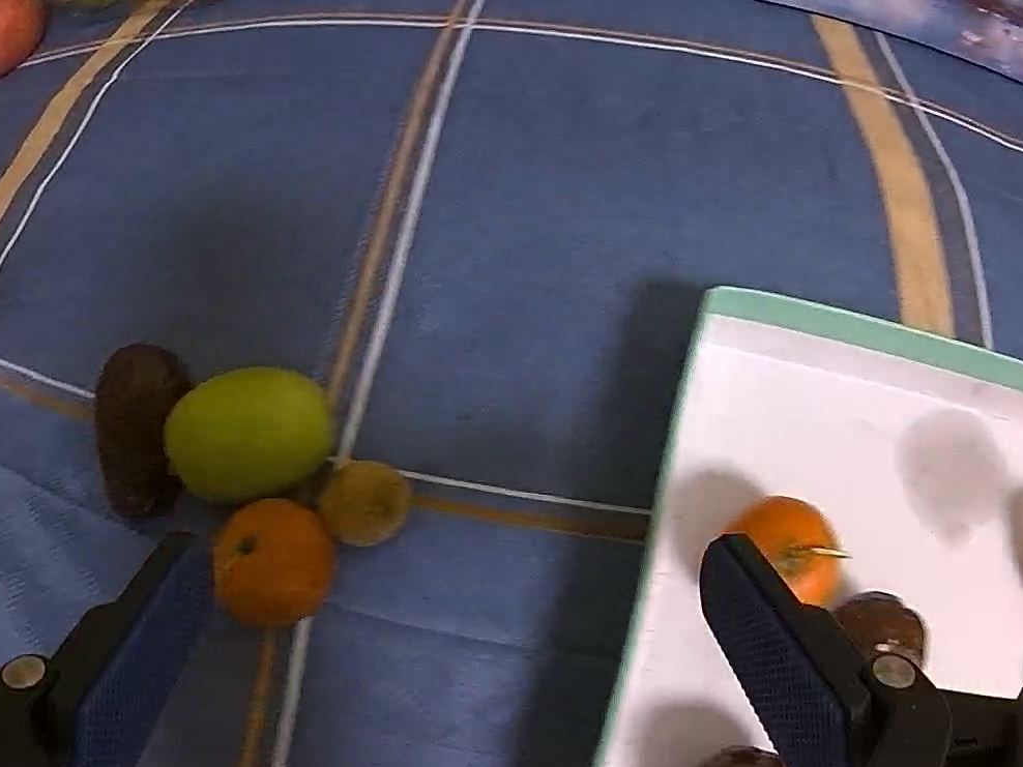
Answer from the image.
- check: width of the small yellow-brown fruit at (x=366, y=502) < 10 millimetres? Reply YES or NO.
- NO
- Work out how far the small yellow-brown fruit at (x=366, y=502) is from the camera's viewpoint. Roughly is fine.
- 171 millimetres
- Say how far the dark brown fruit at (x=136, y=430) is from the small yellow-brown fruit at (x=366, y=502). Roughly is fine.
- 77 millimetres
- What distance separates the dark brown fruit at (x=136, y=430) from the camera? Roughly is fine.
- 180 millimetres
